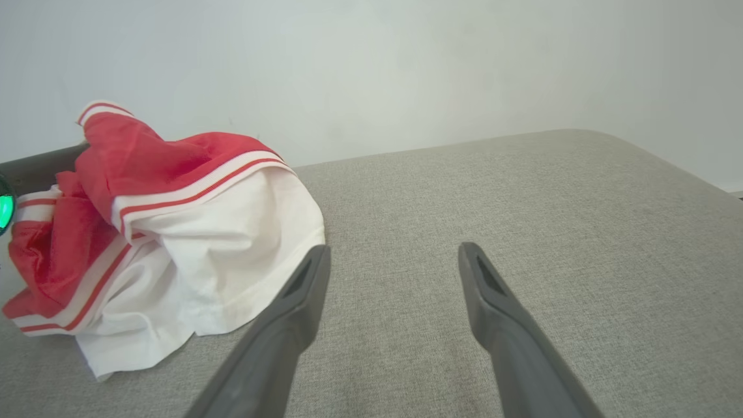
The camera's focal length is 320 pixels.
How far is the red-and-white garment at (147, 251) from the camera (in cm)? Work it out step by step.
Real size ≈ 16.5 cm
Edge pixels: (79, 345), (234, 134)
Apparent size = √((234 - 79)² + (345 - 134)²) = 262 px
Distance = focal length × real size / apparent size = 320 × 16.5 / 262 = 20.2 cm
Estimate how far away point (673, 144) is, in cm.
64.4
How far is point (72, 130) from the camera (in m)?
0.492
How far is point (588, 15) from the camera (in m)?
0.492
